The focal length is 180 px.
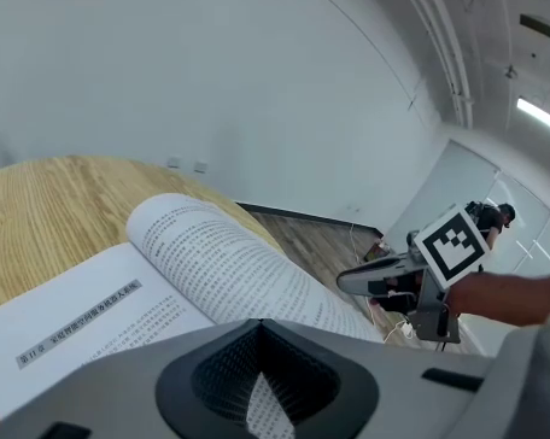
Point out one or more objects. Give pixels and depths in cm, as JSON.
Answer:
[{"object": "book", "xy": [173, 279], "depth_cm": 13.8}]

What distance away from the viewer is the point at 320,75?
56.27 inches

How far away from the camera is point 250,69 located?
117.8 centimetres

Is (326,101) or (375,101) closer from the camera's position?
(326,101)

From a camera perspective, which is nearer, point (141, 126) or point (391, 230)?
point (141, 126)

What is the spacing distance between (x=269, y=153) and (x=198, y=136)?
2.192 feet

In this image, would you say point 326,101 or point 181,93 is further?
point 326,101

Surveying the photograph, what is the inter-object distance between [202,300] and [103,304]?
3.12 inches

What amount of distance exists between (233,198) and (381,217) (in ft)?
10.433

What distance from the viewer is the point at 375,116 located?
1.986 metres

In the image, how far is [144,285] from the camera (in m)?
0.126

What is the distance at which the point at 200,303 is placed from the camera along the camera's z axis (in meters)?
0.130

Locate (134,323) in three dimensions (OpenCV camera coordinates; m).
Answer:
(-0.102, 0.075, 0.097)

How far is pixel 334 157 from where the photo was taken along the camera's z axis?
208.6 cm

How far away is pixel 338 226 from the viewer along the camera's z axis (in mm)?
2923

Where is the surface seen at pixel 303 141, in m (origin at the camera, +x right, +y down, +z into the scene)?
(0.290, -0.783, 1.776)

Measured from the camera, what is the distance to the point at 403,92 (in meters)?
1.947

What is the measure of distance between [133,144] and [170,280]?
148.3cm
